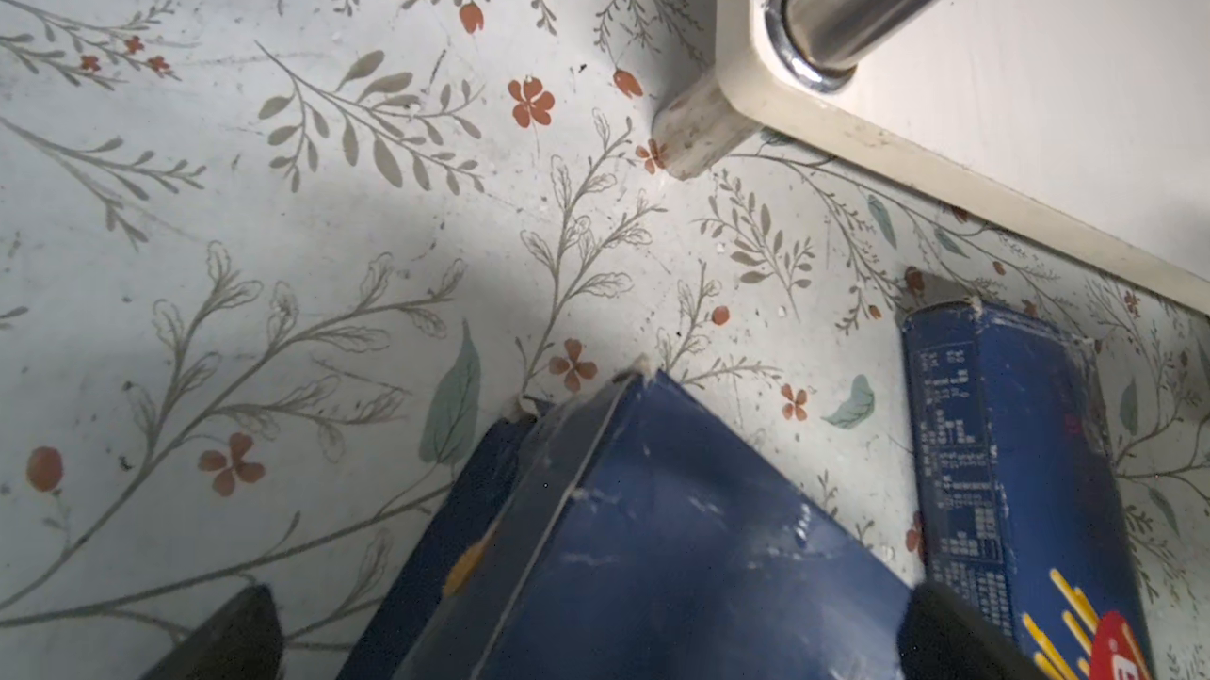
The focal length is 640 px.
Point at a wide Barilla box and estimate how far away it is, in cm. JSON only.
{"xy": [1026, 545], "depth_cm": 19.3}
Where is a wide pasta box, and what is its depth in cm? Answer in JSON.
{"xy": [650, 667], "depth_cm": 9.9}
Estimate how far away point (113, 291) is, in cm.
14.0
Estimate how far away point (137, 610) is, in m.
0.127
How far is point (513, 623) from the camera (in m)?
0.092
